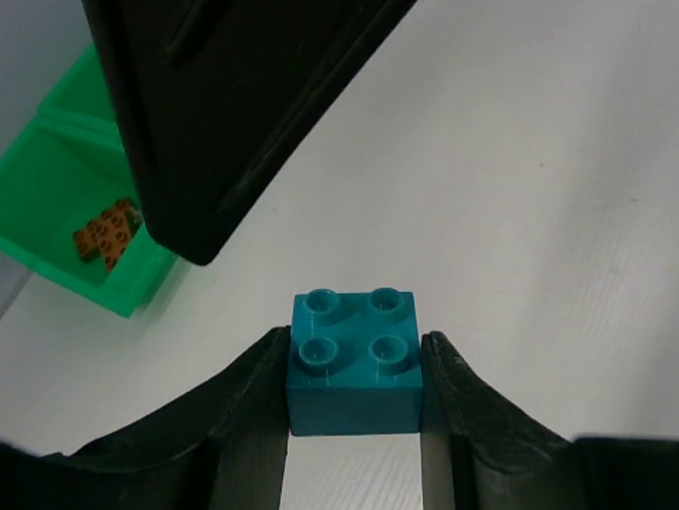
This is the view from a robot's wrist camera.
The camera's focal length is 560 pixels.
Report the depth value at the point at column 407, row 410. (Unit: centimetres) It's roughly 12.4 centimetres from the lens.
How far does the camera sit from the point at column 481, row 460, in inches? I'd say 2.5 inches.
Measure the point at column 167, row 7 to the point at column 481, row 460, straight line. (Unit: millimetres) Roughly 75 millimetres in a straight line.
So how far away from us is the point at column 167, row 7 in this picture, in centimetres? Somewhere near 8.3 centimetres.
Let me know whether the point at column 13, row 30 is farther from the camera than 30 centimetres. yes
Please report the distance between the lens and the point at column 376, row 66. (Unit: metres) The point at column 376, row 66 sits about 0.501 metres away.
